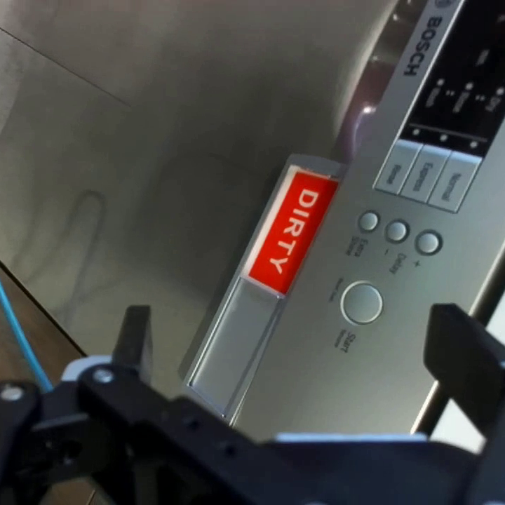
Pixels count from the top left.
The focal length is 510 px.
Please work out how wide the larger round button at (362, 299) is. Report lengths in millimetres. Around 21 mm
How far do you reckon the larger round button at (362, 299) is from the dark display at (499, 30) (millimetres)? Around 155 mm
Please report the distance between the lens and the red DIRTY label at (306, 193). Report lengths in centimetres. Around 32.4 cm
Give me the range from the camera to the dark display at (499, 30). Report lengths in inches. Around 10.5 in
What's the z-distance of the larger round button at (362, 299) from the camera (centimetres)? Around 27.5 cm
